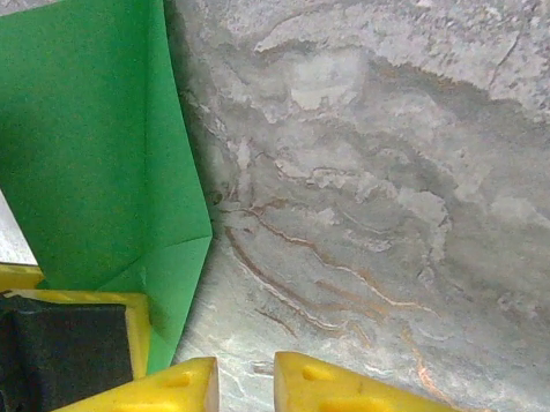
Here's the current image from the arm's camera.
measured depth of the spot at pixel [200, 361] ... 86 millimetres
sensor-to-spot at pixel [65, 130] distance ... 159 millimetres
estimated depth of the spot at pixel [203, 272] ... 168 millimetres
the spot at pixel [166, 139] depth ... 169 millimetres
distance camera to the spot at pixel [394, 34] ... 111 millimetres
